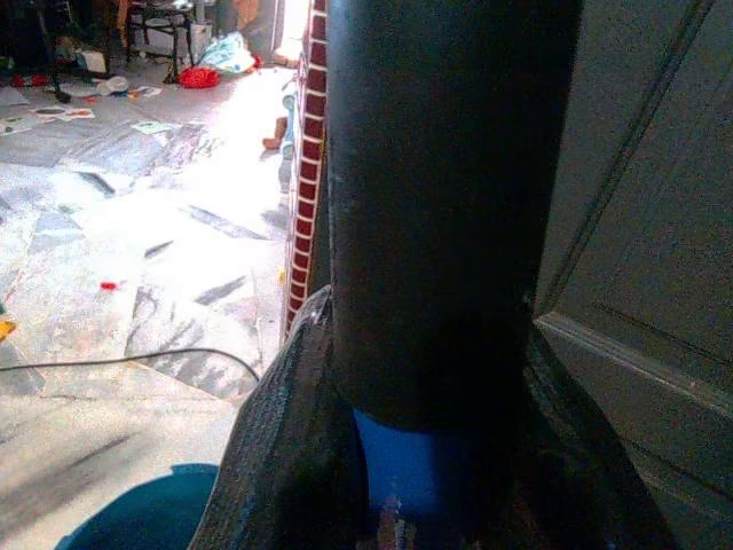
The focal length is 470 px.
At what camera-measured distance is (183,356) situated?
111.4 centimetres

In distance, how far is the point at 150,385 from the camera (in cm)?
103.4

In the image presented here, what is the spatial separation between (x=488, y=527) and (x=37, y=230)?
171.1 cm

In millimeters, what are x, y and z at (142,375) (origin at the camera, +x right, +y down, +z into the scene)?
(-514, 244, 1054)

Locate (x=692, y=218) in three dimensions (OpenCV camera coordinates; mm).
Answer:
(226, -35, 325)

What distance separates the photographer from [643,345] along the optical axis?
1.253ft

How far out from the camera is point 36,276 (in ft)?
4.128

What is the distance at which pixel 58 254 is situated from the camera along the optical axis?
134.2 cm

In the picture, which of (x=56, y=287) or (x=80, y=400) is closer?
(x=80, y=400)

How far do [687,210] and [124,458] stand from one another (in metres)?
0.987

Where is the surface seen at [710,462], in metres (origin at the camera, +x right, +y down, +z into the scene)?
(0.290, 0.165, 0.397)

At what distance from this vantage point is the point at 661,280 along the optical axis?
0.353 metres

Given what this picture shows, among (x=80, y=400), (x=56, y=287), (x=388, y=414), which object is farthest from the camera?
(x=56, y=287)

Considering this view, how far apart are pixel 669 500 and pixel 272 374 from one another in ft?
1.670

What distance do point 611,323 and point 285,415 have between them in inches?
15.40

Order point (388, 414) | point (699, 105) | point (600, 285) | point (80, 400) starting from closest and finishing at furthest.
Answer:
point (388, 414) → point (699, 105) → point (600, 285) → point (80, 400)

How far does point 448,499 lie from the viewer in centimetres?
6.2

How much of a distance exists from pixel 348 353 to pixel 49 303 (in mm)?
1394

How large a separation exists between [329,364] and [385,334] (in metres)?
0.013

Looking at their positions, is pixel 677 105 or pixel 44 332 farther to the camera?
pixel 44 332

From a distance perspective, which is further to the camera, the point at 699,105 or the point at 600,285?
the point at 600,285

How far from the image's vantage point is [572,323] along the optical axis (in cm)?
40.5

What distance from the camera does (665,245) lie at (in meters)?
0.341
